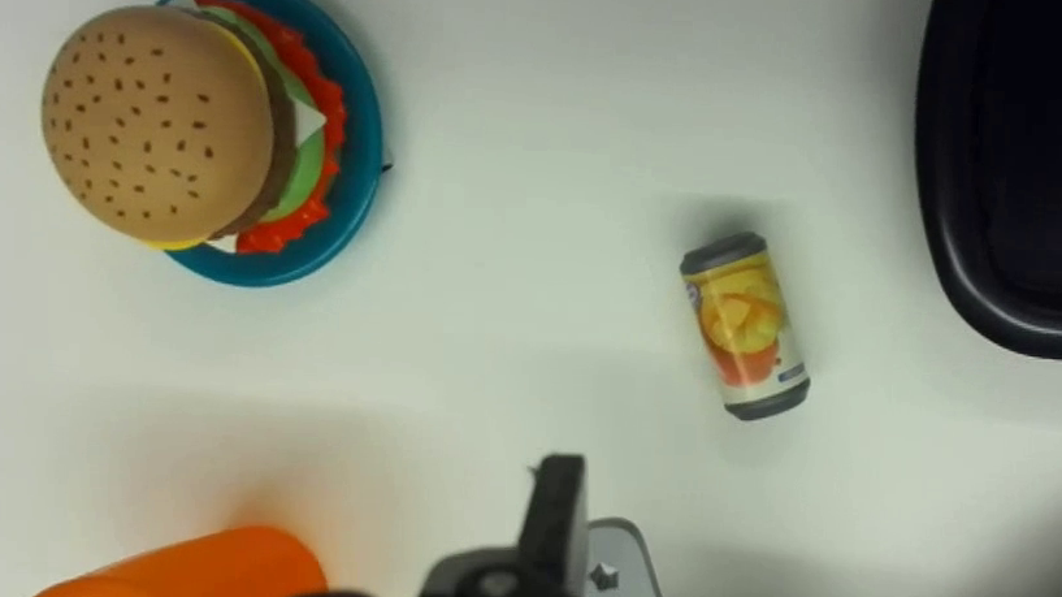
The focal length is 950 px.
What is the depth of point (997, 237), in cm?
28.6
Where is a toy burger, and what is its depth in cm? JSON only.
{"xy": [209, 121], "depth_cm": 25.6}
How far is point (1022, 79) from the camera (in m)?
0.278
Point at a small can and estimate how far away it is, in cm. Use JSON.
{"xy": [729, 275], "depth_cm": 27.9}
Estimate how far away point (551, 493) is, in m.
0.141
